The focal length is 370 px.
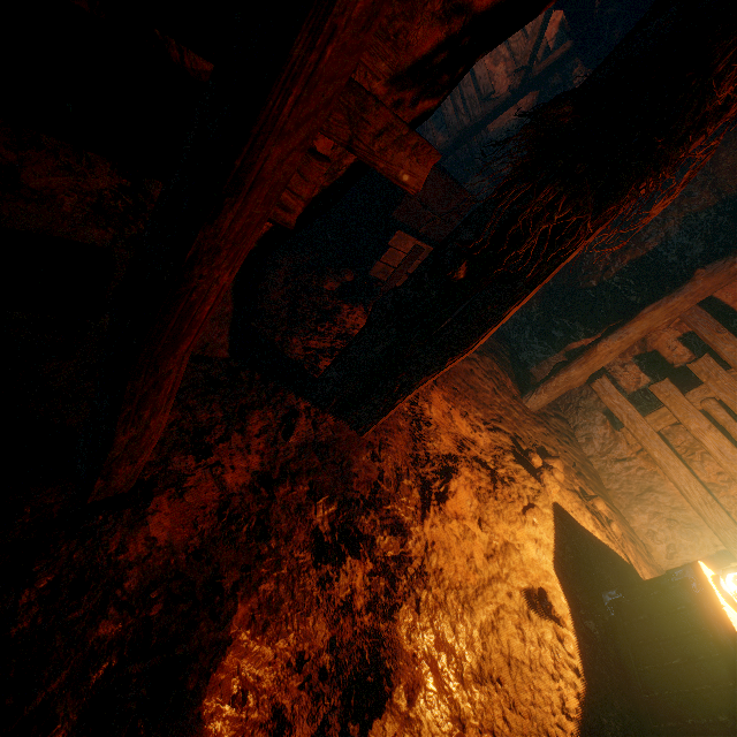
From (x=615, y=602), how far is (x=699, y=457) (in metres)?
2.97

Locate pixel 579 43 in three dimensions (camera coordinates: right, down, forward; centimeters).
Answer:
(308, -474, 537)

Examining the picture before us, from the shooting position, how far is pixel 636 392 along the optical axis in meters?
5.59

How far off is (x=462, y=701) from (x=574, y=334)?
5.59 meters

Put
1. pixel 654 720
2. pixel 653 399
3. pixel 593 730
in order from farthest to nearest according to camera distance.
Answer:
pixel 653 399
pixel 654 720
pixel 593 730

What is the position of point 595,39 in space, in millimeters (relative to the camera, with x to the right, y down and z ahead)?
(3315, -4792, 5371)

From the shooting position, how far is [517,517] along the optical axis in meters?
3.33

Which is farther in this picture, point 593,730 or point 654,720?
point 654,720

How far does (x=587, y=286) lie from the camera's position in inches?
233

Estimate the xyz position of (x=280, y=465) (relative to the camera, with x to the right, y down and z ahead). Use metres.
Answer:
(-0.54, 0.60, 2.27)

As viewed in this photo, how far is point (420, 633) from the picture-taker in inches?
85.3

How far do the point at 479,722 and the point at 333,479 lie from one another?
155cm

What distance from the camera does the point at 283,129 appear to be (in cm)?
71

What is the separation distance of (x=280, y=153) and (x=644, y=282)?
6.25m

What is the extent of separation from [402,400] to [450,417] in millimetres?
1751

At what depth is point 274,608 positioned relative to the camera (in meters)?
1.68

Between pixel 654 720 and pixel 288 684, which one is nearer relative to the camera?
pixel 288 684

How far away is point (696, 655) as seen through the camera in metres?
2.54

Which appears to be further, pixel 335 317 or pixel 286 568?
pixel 335 317

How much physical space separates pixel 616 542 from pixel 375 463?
133 inches

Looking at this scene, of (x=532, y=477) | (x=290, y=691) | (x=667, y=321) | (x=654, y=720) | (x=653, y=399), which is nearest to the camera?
(x=290, y=691)

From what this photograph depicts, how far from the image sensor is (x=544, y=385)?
18.3 feet

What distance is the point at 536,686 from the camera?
2.35m
